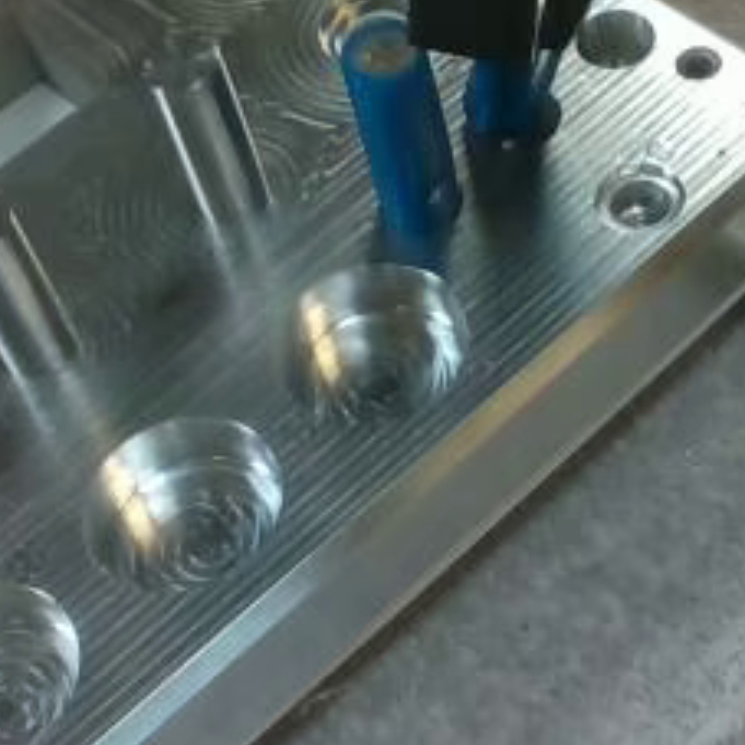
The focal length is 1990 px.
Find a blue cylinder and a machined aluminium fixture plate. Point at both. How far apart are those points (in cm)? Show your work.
Blue cylinder: at (385, 67), depth: about 38.5 cm
Machined aluminium fixture plate: at (93, 434), depth: about 40.0 cm
Difference in the image plane: about 9.3 cm
Depth difference = 40.0 - 38.5 = 1.5 cm
Straight-line distance = sqrt(difference in the image plane^2 + depth difference^2) = sqrt(9.3^2 + 1.5^2) = 9.4 cm
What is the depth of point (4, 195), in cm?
43.6
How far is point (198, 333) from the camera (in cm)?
41.0
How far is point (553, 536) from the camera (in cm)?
43.5
